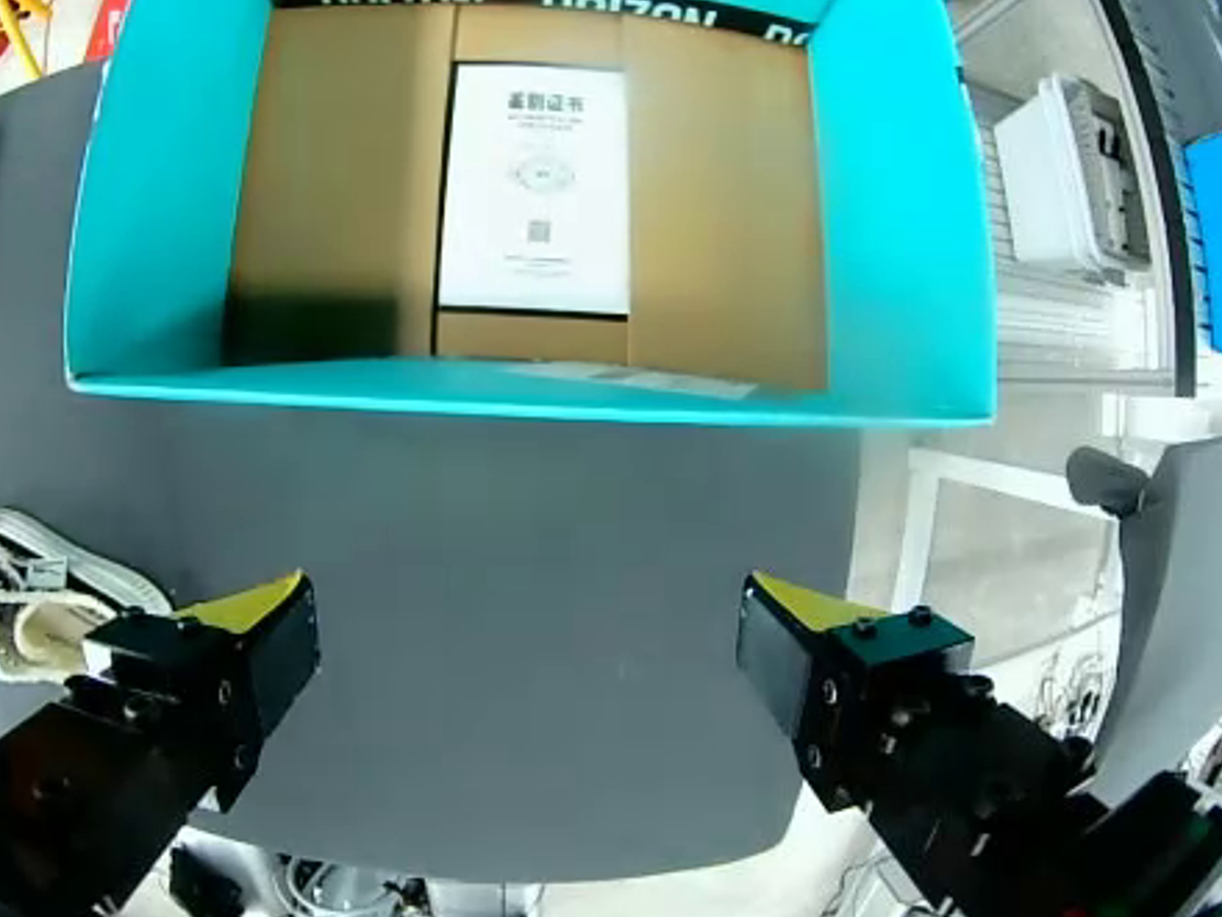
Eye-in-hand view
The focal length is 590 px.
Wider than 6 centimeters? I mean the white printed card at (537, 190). yep
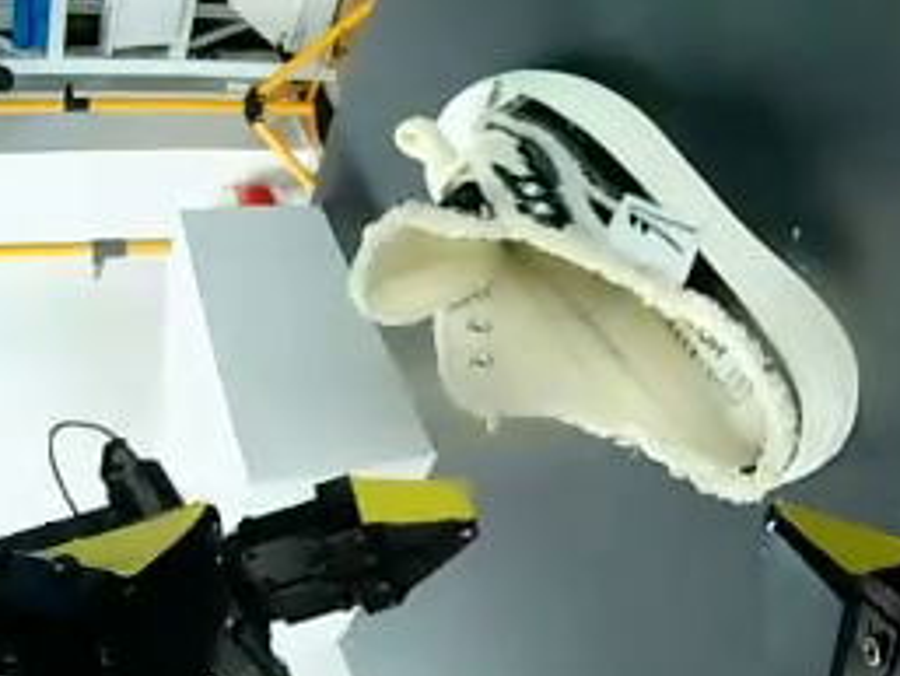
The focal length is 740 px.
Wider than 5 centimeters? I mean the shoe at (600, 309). yep
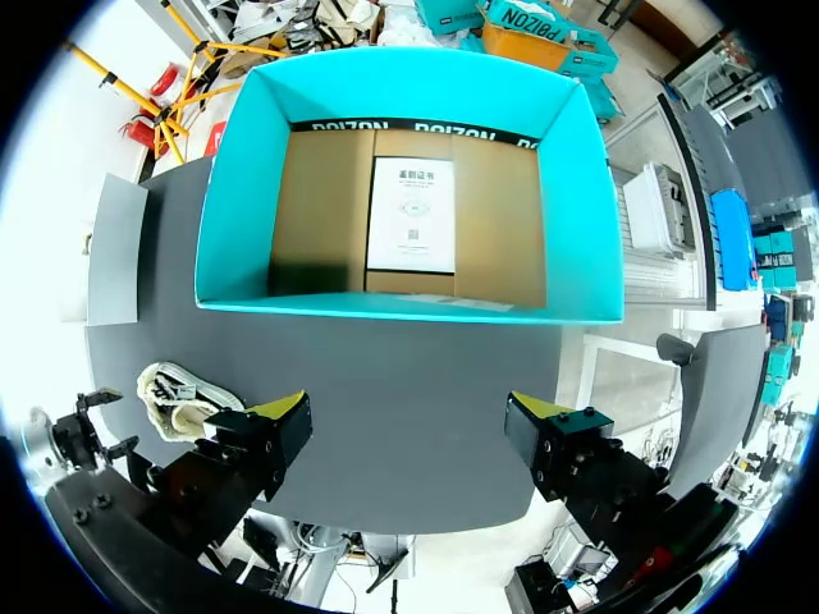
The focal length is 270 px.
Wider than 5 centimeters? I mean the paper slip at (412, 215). yep
